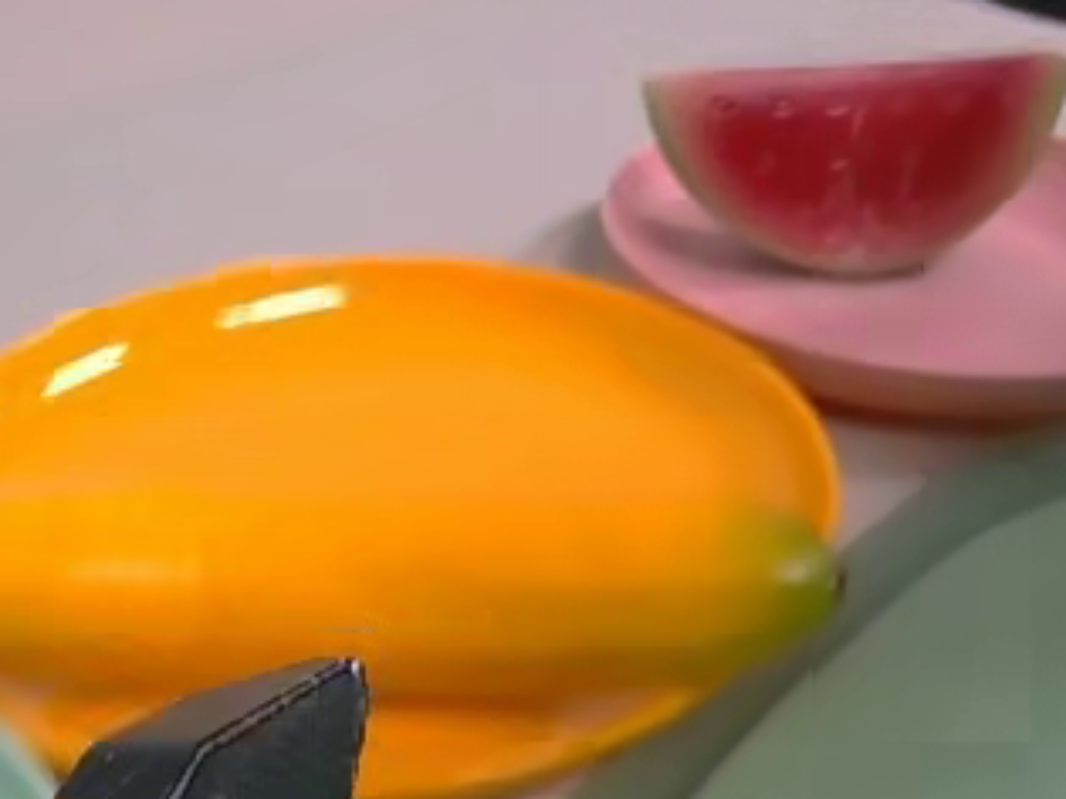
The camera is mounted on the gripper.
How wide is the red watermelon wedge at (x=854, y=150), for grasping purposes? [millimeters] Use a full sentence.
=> For the red watermelon wedge at (x=854, y=150), the width is 59 mm.
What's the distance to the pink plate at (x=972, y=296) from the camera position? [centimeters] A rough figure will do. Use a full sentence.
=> The range from the camera to the pink plate at (x=972, y=296) is 40 cm.
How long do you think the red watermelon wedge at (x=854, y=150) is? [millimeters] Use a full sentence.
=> The real-world length of the red watermelon wedge at (x=854, y=150) comes to approximately 107 mm.
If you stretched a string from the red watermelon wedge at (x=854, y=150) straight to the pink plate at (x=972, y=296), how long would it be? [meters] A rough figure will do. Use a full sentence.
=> From the red watermelon wedge at (x=854, y=150) to the pink plate at (x=972, y=296) it is 0.06 m.
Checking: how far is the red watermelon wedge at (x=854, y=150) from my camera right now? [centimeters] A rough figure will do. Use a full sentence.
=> In camera coordinates, the red watermelon wedge at (x=854, y=150) has a depth of 38 cm.
